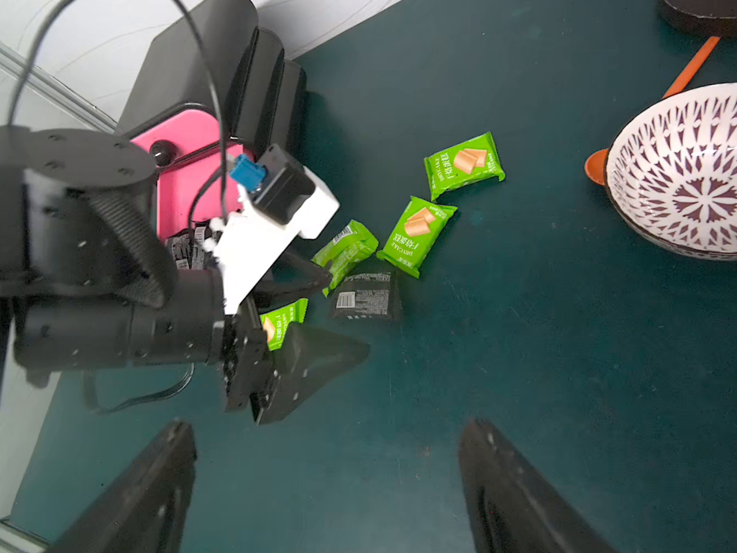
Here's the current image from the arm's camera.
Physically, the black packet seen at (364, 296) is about 7.6cm in length.
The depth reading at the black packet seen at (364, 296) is 38.0cm.
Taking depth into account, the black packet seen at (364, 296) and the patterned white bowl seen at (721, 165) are 28.5cm apart.
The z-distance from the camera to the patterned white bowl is 26.3cm.
